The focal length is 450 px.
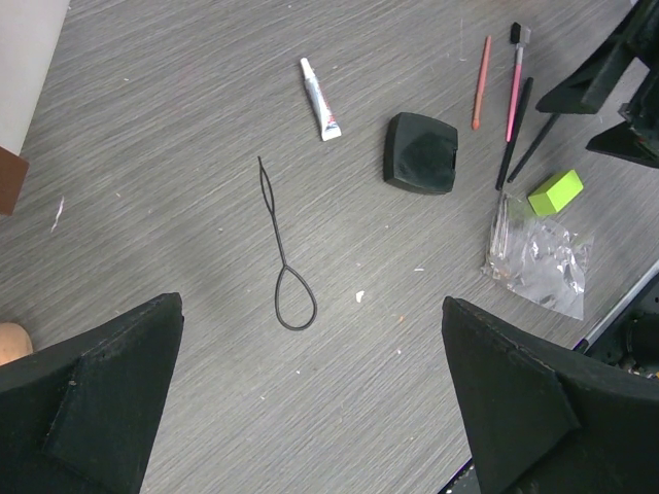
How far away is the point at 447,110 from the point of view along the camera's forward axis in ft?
1.441

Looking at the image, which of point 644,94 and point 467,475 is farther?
point 467,475

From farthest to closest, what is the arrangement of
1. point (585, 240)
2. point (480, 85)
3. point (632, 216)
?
point (632, 216) → point (585, 240) → point (480, 85)

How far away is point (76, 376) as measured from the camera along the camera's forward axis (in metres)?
0.083

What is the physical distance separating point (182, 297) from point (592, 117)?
1.603 feet

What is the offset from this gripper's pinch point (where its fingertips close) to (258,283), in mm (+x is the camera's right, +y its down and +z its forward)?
(-50, 11, 207)

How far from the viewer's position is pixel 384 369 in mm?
392

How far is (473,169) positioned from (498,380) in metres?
0.373

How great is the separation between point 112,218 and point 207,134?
97mm

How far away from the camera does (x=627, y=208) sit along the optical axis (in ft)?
1.722

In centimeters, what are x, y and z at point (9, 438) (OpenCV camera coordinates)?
(-4.8, 2.9, 6.5)

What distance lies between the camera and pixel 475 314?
120 millimetres

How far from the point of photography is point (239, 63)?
36.5cm

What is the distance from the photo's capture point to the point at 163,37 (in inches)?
13.51

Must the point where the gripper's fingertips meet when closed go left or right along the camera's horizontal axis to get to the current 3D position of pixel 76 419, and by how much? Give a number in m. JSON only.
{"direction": "left", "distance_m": 0.042}

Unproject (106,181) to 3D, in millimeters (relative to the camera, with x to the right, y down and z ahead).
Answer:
(-163, -48, 320)

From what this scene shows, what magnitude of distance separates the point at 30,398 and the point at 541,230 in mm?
484

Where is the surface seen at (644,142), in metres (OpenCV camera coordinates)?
(0.271, -0.090, 0.387)

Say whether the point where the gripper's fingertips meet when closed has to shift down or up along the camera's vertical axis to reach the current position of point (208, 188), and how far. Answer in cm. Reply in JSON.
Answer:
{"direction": "up", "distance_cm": 6.4}

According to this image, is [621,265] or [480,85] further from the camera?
[621,265]

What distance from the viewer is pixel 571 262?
0.480m

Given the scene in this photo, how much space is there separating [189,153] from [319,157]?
0.355ft

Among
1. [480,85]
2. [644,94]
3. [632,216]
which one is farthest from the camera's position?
[632,216]

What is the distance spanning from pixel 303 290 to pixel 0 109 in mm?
257

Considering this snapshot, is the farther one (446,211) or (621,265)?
(621,265)

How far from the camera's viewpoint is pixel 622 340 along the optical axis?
0.490 meters

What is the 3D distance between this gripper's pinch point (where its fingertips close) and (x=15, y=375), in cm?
8.8
